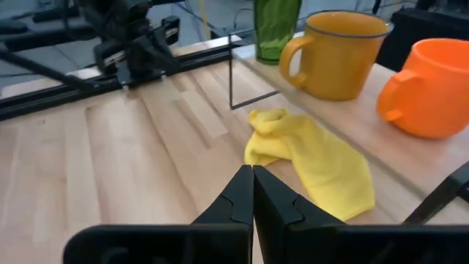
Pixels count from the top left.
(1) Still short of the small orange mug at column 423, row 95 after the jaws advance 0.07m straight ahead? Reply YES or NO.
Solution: YES.
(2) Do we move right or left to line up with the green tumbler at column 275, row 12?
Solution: Right.
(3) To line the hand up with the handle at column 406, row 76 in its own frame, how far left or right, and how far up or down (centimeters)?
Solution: 16.9cm right; 2.6cm up.
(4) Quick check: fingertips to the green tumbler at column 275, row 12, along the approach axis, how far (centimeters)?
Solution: 30.9cm.
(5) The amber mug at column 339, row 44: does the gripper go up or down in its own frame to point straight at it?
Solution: Up.
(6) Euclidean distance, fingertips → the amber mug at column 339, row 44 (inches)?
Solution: 9.7in.
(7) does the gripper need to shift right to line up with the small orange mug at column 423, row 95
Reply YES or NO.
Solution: YES.
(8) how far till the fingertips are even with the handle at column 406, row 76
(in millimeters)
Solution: 153mm.
